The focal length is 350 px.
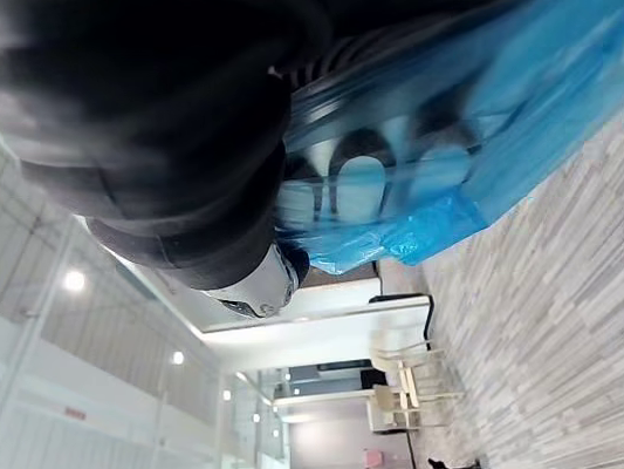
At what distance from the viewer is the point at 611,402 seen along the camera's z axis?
1252mm

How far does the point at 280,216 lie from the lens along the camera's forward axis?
100 mm

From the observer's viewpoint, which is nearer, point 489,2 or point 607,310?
point 489,2

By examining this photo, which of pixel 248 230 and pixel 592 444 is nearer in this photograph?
pixel 248 230

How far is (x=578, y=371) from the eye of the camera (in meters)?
1.425

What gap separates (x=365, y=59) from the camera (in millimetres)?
69

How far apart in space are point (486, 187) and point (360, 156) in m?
0.087

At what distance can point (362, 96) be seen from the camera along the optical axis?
0.077 meters

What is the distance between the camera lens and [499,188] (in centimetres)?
15.4

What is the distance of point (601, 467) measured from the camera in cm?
132.1

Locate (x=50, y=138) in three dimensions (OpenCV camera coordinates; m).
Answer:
(-0.032, -0.012, 0.043)

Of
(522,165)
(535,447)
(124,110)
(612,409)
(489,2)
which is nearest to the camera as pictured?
(124,110)

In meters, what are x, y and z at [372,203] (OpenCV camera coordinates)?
(0.017, -0.008, 0.100)

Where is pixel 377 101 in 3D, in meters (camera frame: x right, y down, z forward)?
(0.014, -0.028, 0.079)

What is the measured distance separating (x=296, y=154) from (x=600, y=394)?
1741 millimetres

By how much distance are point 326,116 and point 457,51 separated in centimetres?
2.8

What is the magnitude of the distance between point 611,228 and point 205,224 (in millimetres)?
1505

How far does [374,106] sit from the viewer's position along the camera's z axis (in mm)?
80

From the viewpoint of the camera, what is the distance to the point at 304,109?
77mm

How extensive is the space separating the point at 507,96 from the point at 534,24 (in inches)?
0.87

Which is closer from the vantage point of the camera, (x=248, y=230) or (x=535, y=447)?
(x=248, y=230)

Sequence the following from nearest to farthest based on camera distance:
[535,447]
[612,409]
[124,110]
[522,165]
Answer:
[124,110] → [522,165] → [612,409] → [535,447]

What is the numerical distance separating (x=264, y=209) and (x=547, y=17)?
0.220 feet
